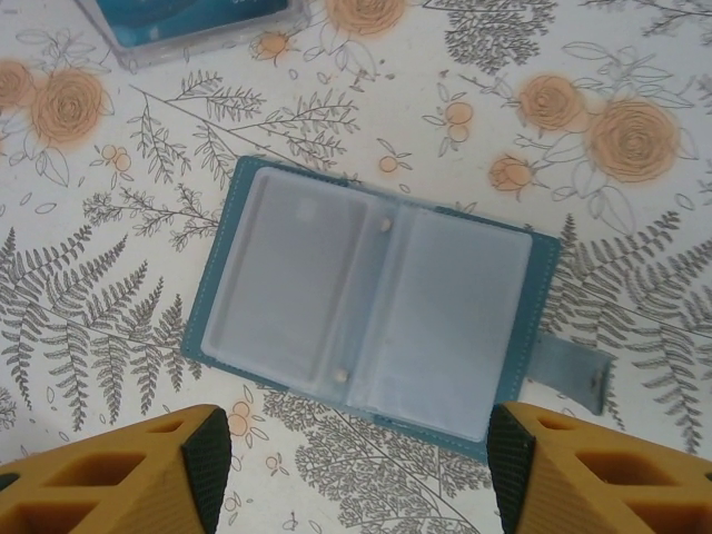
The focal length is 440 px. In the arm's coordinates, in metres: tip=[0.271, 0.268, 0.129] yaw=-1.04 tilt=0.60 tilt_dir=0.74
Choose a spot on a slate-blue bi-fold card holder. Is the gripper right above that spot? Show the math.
Slate-blue bi-fold card holder: at (386, 306)
Spot straight below the gripper: (393, 369)
Offset right in the picture ≈ -0.003 m
Offset up in the picture ≈ 0.029 m
Picture right, in the arm's axes = (cos(yaw), sin(yaw)) = (cos(-1.04), sin(-1.04)) = (0.506, -0.862)
Picture up, in the arm's axes = (-sin(yaw), cos(yaw)) = (0.862, 0.506)
Move = offset right × picture right + offset up × picture up = -0.003 × (0.506, -0.862) + 0.029 × (0.862, 0.506) = (0.023, 0.017) m
Goal = tip + move = (0.271, 0.268) + (0.023, 0.017) = (0.294, 0.285) m
Distance to move = √(0.023² + 0.017²) = 0.029 m
Lined up (within 0.02 m)? 0.029 ≥ 0.02, so no
